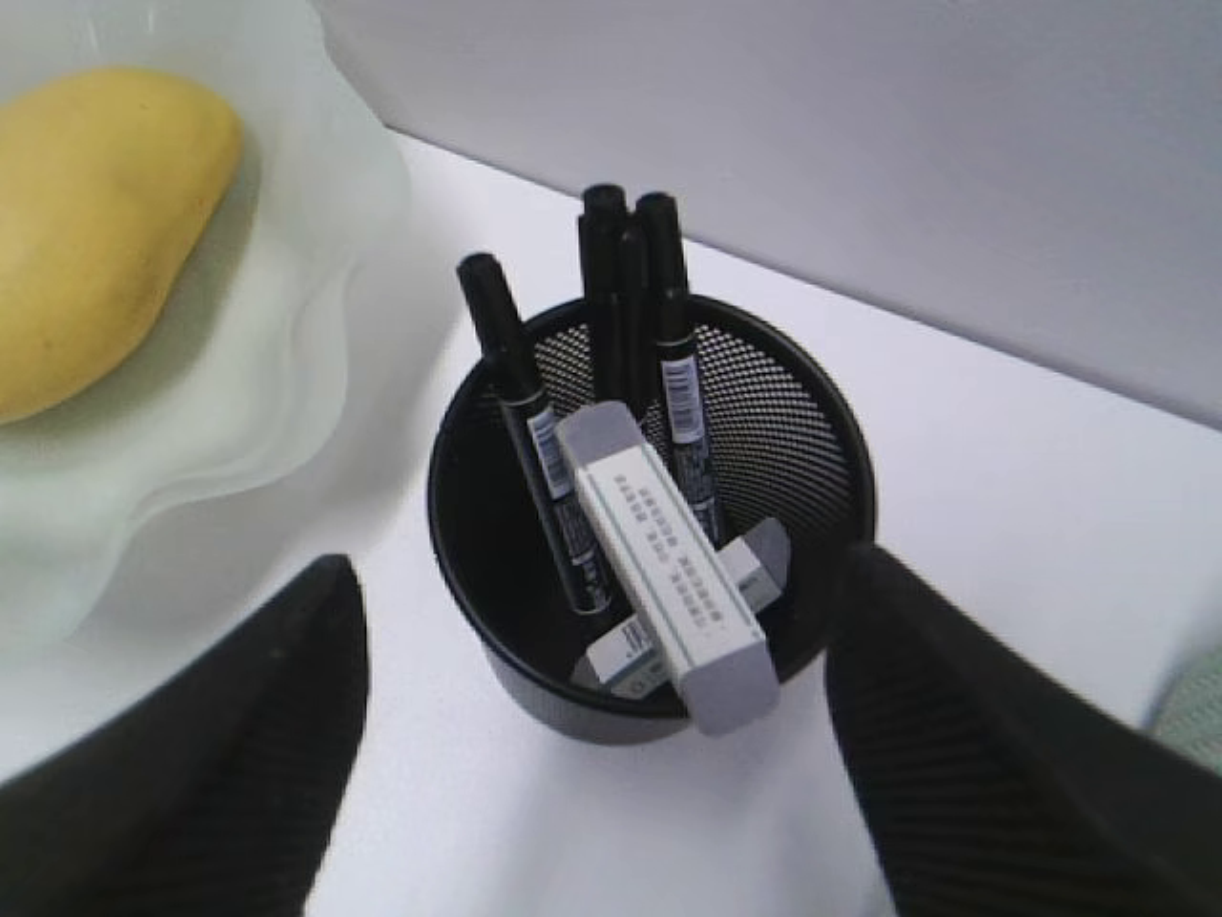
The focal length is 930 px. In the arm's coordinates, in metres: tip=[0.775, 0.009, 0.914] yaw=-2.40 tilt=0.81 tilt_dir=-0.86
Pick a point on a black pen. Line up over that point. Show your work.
Black pen: at (527, 411)
Going straight down, the gripper lands at: (590, 693)
Gap right in the image ≈ -0.013 m
Gap up in the image ≈ 0.047 m
Image right, in the arm's axes = (cos(yaw), sin(yaw)) = (cos(-2.40), sin(-2.40)) = (-0.737, -0.675)
Image up, in the arm's axes = (-sin(yaw), cos(yaw)) = (0.675, -0.737)
Move = gap right × image right + gap up × image up = -0.013 × (-0.737, -0.675) + 0.047 × (0.675, -0.737) = (0.041, -0.026) m
Goal = tip + move = (0.775, 0.009) + (0.041, -0.026) = (0.816, -0.017) m
Distance to move = √(0.041² + (-0.026)²) = 0.049 m
Lined up to begin with (within 0.02 m)? 0.049 ≥ 0.02, so no
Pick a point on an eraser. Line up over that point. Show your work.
Eraser: at (694, 612)
Going straight down, the gripper lands at: (590, 693)
Gap right in the image ≈ 0.017 m
Gap up in the image ≈ 0.008 m
Image right, in the arm's axes = (cos(yaw), sin(yaw)) = (cos(-2.40), sin(-2.40)) = (-0.737, -0.675)
Image up, in the arm's axes = (-sin(yaw), cos(yaw)) = (0.675, -0.737)
Move = gap right × image right + gap up × image up = 0.017 × (-0.737, -0.675) + 0.008 × (0.675, -0.737) = (-0.007, -0.017) m
Goal = tip + move = (0.775, 0.009) + (-0.007, -0.017) = (0.768, -0.008) m
Distance to move = √((-0.007)² + (-0.017)²) = 0.018 m
Lined up to begin with (within 0.02 m)? 0.018 < 0.02, so yes
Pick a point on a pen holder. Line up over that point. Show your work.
Pen holder: at (791, 459)
Going straight down, the gripper lands at: (590, 693)
Gap right in the image ≈ 0.043 m
Gap up in the image ≈ 0.046 m
Image right, in the arm's axes = (cos(yaw), sin(yaw)) = (cos(-2.40), sin(-2.40)) = (-0.737, -0.675)
Image up, in the arm's axes = (-sin(yaw), cos(yaw)) = (0.675, -0.737)
Move = gap right × image right + gap up × image up = 0.043 × (-0.737, -0.675) + 0.046 × (0.675, -0.737) = (-0.001, -0.063) m
Goal = tip + move = (0.775, 0.009) + (-0.001, -0.063) = (0.774, -0.054) m
Distance to move = √((-0.001)² + (-0.063)²) = 0.063 m
Lined up to begin with (within 0.02 m)? 0.063 ≥ 0.02, so no
